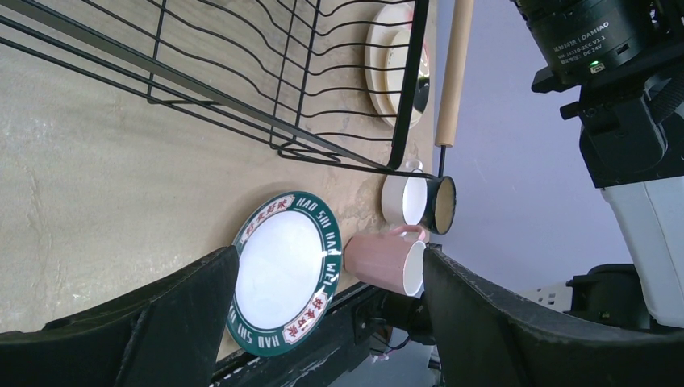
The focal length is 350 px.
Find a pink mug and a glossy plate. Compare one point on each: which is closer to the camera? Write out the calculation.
Pink mug: at (383, 255), depth ≈ 50.4 cm
Glossy plate: at (288, 241), depth ≈ 43.9 cm
Depths: 43.9 < 50.4
Closer: glossy plate
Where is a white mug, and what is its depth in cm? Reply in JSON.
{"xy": [405, 189], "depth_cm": 60.9}
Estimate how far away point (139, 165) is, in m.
0.293
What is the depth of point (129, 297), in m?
0.089
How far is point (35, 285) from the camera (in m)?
0.244
